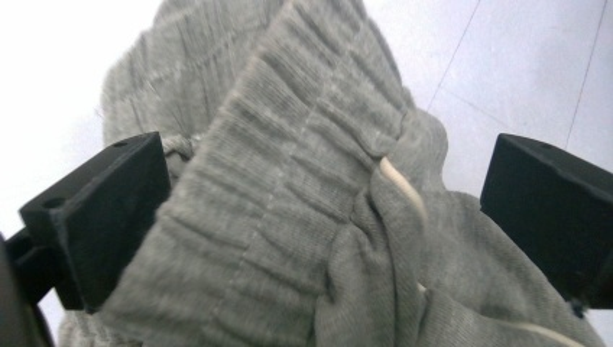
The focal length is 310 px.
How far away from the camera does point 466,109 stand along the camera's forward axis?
200 mm

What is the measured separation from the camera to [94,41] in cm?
17.6

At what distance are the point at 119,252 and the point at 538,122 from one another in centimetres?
24.5

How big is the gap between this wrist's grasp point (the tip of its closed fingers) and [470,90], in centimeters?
15.1

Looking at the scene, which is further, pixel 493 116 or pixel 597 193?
pixel 493 116

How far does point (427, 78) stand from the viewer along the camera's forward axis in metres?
0.202

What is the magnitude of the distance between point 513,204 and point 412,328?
42 millimetres

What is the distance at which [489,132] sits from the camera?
0.198 m

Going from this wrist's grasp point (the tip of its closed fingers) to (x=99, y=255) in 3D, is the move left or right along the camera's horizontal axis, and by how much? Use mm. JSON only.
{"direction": "left", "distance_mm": 46}

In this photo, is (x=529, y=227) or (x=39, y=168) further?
(x=39, y=168)

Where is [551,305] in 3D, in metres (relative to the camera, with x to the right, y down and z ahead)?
(0.061, 0.033, 0.077)

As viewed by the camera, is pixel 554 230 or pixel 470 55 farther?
pixel 470 55

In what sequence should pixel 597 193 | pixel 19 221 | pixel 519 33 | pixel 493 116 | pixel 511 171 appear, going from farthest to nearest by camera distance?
pixel 519 33 > pixel 493 116 > pixel 19 221 > pixel 511 171 > pixel 597 193

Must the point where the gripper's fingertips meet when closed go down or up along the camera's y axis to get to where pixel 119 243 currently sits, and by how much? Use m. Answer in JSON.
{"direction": "down", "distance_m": 0.020}

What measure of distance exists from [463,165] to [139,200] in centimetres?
17.4

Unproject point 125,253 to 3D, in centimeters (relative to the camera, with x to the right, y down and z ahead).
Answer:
(-4.1, 1.8, 7.0)

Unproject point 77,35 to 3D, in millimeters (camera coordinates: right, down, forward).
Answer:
(-130, -78, 176)

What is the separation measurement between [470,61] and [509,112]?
0.043 meters

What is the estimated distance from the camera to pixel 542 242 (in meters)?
0.073

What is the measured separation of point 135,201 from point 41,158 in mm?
119

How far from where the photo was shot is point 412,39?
0.691ft

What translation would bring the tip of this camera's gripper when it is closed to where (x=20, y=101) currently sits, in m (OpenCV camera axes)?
(-0.151, -0.032, 0.052)

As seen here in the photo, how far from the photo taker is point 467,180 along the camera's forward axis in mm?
184

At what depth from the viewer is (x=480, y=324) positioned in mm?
73

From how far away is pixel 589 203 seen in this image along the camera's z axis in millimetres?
63

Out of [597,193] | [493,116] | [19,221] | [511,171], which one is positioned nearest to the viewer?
[597,193]
